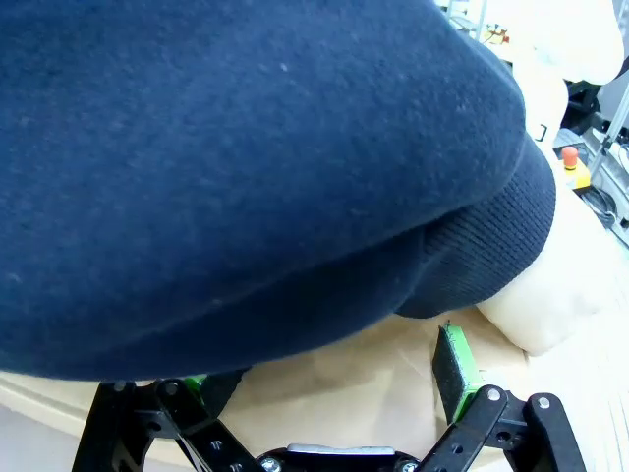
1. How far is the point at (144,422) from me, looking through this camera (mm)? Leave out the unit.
92
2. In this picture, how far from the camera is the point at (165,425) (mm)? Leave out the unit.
92
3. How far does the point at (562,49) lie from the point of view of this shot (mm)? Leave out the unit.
357
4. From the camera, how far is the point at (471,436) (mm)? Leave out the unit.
79
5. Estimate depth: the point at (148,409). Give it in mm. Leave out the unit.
90
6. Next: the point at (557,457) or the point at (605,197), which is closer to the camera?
point at (557,457)
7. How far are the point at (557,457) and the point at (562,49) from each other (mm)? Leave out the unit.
529
